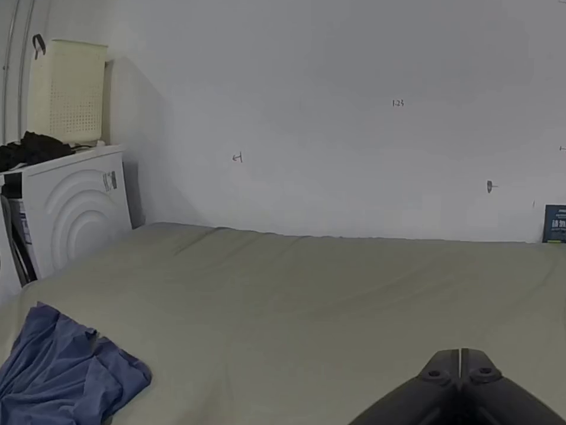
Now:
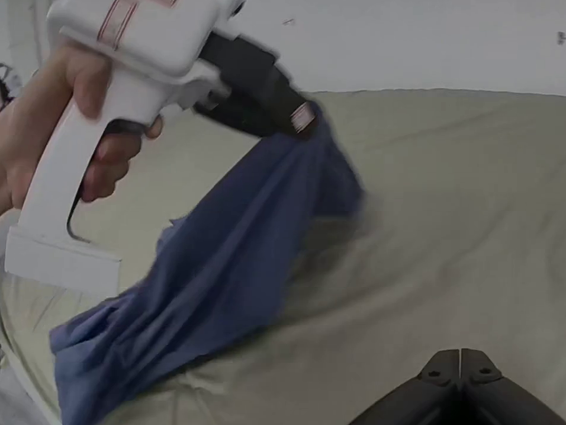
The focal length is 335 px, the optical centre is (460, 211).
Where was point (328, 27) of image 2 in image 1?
[273, 169]
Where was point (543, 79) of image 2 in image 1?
[474, 225]
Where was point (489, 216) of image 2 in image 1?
hidden
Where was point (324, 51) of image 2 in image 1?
[269, 192]
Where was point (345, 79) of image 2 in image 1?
[288, 221]
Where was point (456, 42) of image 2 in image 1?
[393, 192]
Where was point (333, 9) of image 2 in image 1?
[279, 152]
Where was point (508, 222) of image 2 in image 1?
hidden
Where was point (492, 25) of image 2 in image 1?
[426, 175]
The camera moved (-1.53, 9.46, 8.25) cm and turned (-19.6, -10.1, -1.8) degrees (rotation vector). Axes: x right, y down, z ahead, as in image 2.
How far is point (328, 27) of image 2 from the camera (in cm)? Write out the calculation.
Same point in image 1: (273, 169)
Lens distortion: too large to triangulate
Depth by eye ≈ 104.4 cm
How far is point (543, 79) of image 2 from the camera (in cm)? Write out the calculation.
Same point in image 1: (474, 225)
Lens distortion: too large to triangulate
Depth by eye ≈ 108.7 cm
